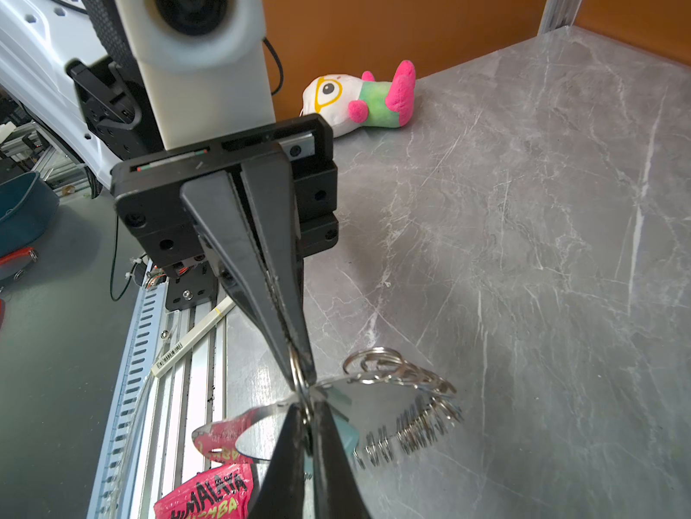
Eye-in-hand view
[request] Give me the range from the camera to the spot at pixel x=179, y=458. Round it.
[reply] It's roughly 26 centimetres from the lens.
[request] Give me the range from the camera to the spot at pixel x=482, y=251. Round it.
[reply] It's roughly 35 centimetres from the lens.
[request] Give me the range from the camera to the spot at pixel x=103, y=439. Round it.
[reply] It's roughly 28 centimetres from the lens.
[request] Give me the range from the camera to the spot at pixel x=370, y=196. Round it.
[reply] It's roughly 43 centimetres from the lens.
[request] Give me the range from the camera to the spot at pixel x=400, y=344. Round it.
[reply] It's roughly 30 centimetres from the lens.
